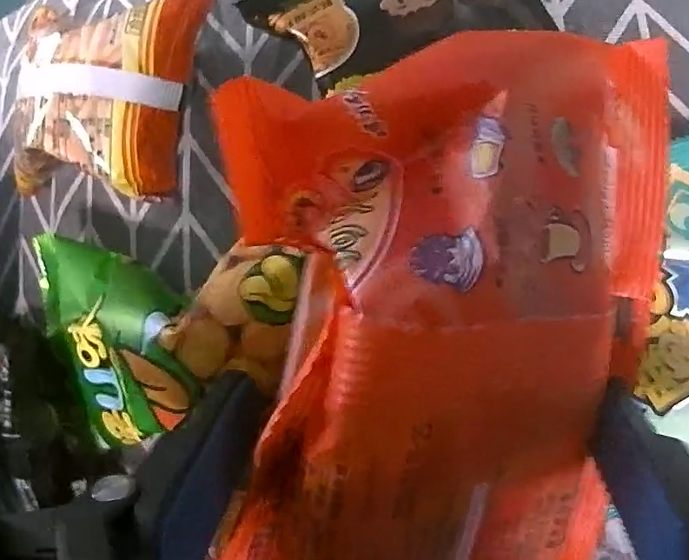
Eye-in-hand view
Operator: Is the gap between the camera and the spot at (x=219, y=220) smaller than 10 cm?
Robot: No.
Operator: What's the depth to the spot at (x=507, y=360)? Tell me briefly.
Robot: The estimated depth of the spot at (x=507, y=360) from the camera is 9.1 cm.
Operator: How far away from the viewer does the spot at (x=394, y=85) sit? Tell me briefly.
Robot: The spot at (x=394, y=85) sits 9.1 cm from the camera.
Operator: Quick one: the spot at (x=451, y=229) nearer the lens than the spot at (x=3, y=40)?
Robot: Yes.
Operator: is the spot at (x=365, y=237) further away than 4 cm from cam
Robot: Yes.
